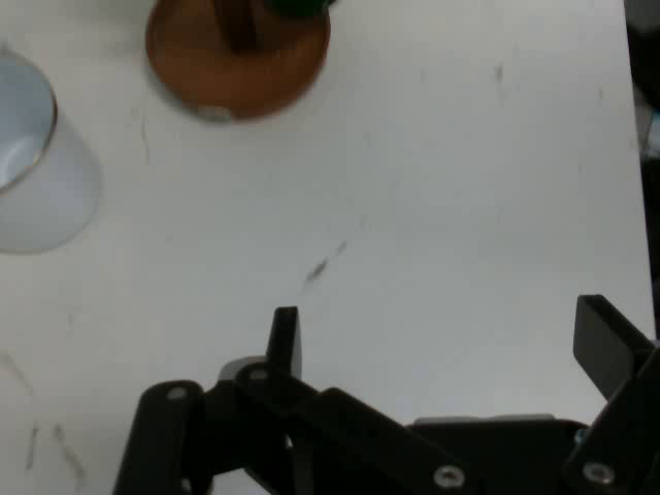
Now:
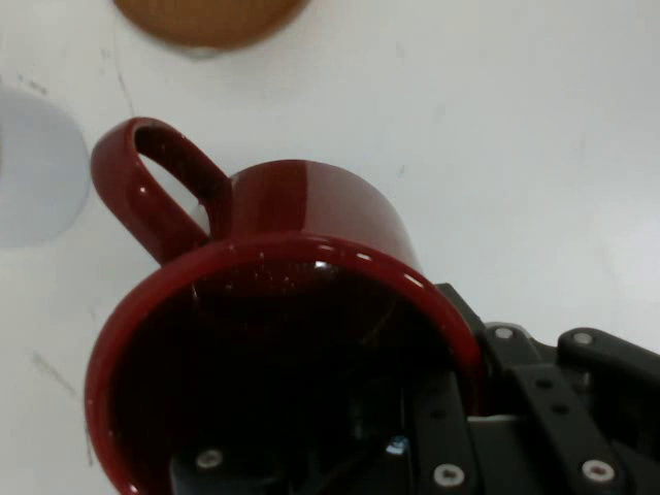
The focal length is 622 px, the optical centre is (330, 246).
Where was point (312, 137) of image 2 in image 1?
[291, 188]
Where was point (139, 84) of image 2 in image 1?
[158, 135]
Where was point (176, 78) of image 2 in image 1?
[189, 135]
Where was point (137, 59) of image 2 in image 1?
[160, 118]
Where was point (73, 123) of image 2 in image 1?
[95, 155]
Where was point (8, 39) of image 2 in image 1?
[55, 90]
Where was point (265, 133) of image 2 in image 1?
[254, 181]
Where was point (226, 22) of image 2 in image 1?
[238, 99]
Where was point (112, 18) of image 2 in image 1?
[146, 88]
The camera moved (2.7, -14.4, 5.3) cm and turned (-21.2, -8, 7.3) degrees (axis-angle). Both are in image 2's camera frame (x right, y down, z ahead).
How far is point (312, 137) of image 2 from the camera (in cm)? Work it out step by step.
Same point in image 1: (291, 188)
Lens distortion: small
With the camera's turn undone = (291, 188) rotated by (21.2, 8, -7.3) degrees = (355, -64)
Disparity in y = -64 - 137 = -201 px
Pixels from centre = -64 - 246 = -310 px
Depth = (focal length * move down - pixels from centre * move ahead) / disparity = (622 * (-14.4) - (-310) * 5.3) / (-201) = (-8956.8 - (-1643)) / (-201) = -7313.8 / (-201) = 36.4 cm
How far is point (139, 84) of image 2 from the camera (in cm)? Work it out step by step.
Same point in image 1: (158, 135)
Lens distortion: small
With the camera's turn undone = (158, 135) rotated by (21.2, 8, -7.3) degrees = (202, -102)
Disparity in y = -102 - 84 = -186 px
Pixels from centre = -102 - 246 = -348 px
Depth = (focal length * move down - pixels from centre * move ahead) / disparity = (622 * (-14.4) - (-348) * 5.3) / (-186) = (-8956.8 - (-1844.4)) / (-186) = -7112.4 / (-186) = 38.2 cm
